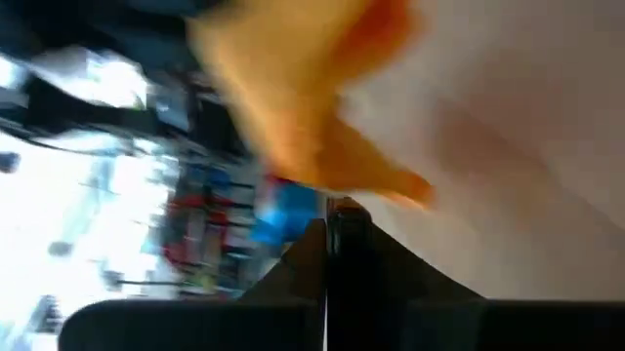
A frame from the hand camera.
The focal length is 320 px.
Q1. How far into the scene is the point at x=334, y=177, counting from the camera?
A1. Close to 12.9 centimeters.

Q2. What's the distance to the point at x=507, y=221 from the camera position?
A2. 14.9 centimeters, roughly.

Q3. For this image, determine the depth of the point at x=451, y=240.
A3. 18.1 centimeters.

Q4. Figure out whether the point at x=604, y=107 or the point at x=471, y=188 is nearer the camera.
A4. The point at x=604, y=107, by the look of it.

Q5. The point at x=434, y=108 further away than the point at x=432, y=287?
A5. yes

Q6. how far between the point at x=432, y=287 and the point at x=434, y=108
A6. They're about 17.1 centimeters apart.

